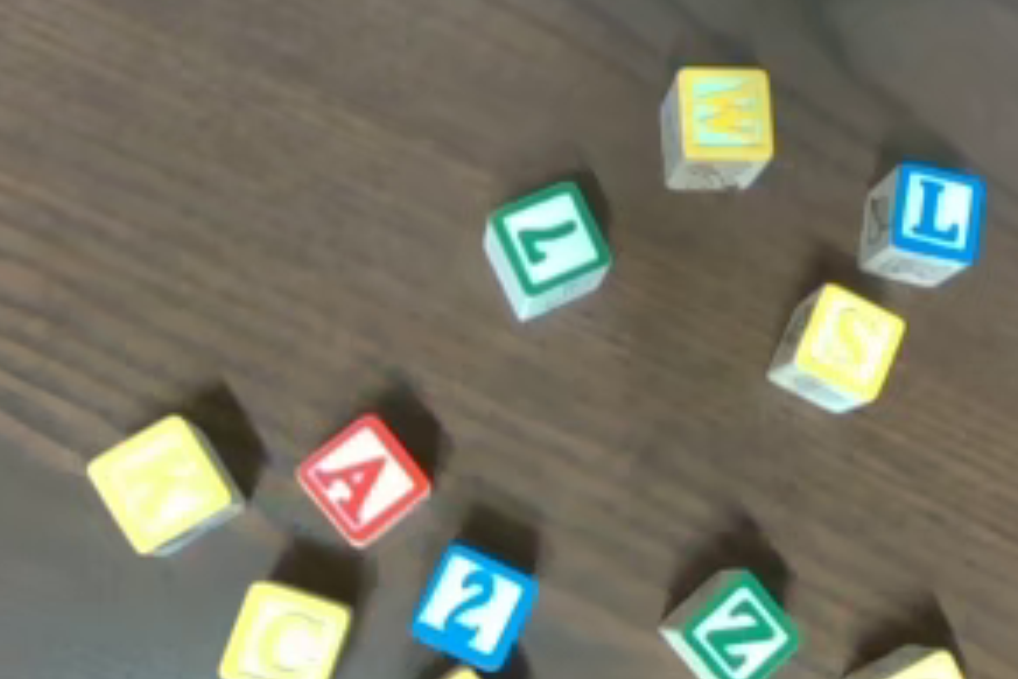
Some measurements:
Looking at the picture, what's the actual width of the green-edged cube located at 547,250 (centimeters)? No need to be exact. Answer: 3 centimeters
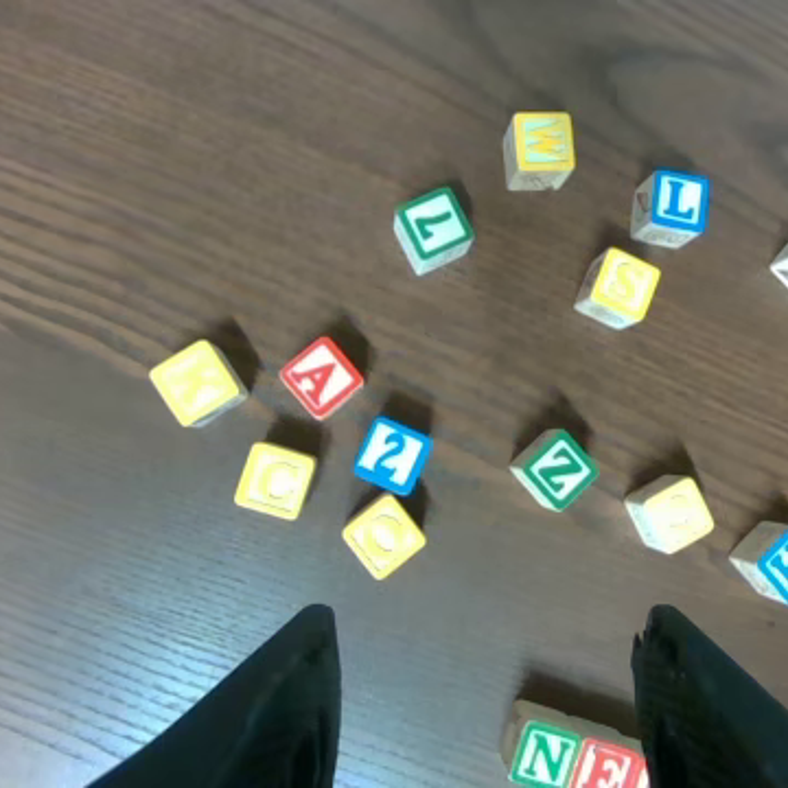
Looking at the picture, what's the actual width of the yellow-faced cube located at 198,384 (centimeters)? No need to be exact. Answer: 3 centimeters
